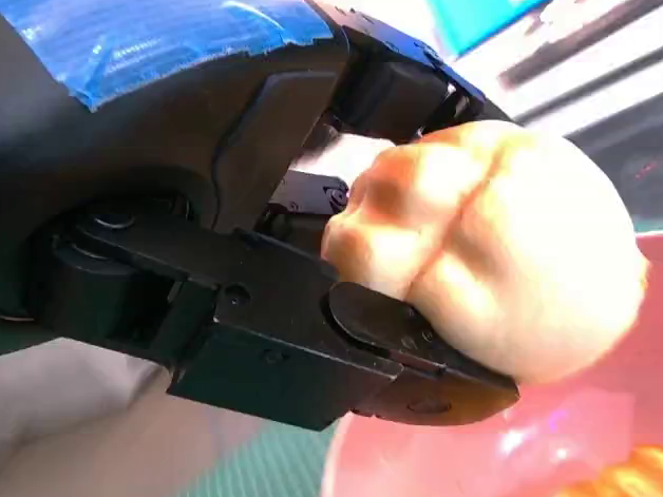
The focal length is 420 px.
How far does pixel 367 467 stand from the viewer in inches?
6.69

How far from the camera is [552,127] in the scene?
868 millimetres

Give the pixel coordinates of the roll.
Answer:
(488, 260)

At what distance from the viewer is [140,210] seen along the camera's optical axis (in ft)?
0.206

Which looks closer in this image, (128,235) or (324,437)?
(128,235)

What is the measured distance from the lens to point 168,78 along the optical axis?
5.4 centimetres

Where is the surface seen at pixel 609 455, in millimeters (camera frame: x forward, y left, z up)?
(197, -134, -99)

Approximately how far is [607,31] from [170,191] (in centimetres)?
104.5

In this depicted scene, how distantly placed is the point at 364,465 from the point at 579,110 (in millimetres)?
914

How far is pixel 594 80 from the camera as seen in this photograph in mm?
812

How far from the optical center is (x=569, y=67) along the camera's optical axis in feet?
2.649

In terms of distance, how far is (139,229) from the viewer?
6.1 cm

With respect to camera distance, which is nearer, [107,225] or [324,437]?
[107,225]

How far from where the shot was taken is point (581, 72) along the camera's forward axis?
2.648 feet

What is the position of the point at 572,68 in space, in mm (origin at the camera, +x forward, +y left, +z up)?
(806, -471, 352)
